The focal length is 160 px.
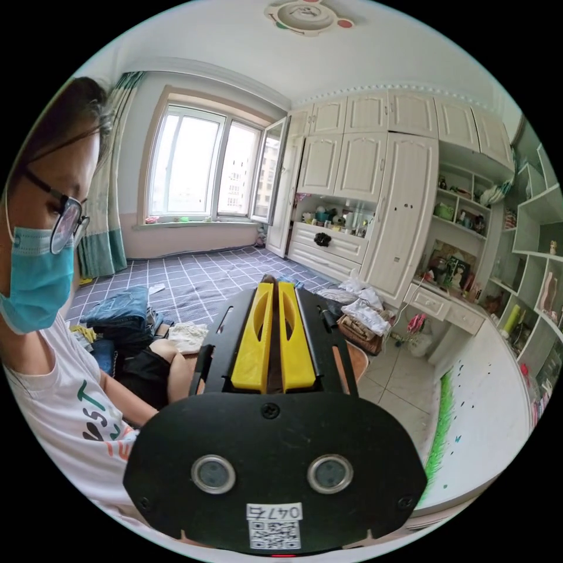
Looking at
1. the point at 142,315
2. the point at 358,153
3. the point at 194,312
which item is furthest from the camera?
the point at 358,153

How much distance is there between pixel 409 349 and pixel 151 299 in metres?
2.822

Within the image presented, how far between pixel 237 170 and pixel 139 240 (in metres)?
1.725

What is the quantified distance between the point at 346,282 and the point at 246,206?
2021 mm

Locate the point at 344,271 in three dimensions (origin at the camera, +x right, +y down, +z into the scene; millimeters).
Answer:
(661, -144, 1707)

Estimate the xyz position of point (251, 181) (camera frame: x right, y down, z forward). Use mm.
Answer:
(-510, -1663, 2338)

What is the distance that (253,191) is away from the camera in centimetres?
235.7

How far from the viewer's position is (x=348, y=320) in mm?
1011

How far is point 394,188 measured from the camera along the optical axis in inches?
45.75

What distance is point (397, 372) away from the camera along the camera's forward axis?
1.375 metres

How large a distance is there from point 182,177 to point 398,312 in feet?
10.142

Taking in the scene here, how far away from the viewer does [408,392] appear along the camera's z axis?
113.6cm

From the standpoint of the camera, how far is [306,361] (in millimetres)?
67

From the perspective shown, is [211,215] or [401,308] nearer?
[401,308]

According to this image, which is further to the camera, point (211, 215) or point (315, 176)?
point (211, 215)

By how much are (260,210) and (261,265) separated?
1012mm

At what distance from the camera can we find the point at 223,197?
7.303 feet

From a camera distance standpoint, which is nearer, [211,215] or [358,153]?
[358,153]

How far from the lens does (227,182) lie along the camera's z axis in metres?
2.139

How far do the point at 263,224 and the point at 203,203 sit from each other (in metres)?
0.980

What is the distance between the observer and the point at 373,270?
148.1cm

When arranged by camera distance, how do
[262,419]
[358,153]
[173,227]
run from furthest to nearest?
[173,227] → [358,153] → [262,419]

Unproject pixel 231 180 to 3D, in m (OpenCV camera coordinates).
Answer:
(-0.799, -1.594, 2.161)
